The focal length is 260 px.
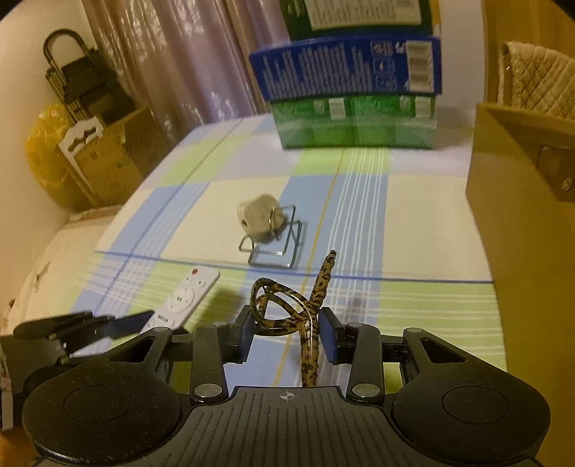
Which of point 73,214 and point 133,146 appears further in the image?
point 73,214

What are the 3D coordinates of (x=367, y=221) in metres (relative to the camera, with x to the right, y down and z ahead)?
(0.093, -0.032, 0.302)

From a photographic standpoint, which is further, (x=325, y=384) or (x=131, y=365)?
(x=325, y=384)

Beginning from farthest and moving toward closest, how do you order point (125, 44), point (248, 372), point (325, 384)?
point (125, 44) > point (248, 372) > point (325, 384)

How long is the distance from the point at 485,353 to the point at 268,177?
36.9 cm

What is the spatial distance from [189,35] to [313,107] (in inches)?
51.68

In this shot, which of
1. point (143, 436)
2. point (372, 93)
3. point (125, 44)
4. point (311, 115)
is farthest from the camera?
point (125, 44)

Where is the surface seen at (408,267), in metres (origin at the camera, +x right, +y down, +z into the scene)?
(0.121, 0.019, 0.248)

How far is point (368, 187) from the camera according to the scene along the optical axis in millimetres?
339

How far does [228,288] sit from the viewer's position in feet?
0.942

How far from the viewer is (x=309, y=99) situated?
1.202 ft

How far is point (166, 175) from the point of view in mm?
522

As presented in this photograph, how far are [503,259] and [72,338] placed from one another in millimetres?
365

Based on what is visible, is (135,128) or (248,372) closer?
(248,372)

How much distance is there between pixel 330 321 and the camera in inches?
4.40

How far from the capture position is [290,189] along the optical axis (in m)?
0.377

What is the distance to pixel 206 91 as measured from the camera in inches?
53.09

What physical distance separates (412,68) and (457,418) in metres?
0.389

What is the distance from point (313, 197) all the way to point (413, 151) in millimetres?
187

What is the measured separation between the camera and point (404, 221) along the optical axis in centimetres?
28.7

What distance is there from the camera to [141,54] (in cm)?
117.1

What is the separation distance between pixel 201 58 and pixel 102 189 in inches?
35.10

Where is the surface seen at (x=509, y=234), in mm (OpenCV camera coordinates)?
(186, -12, 167)
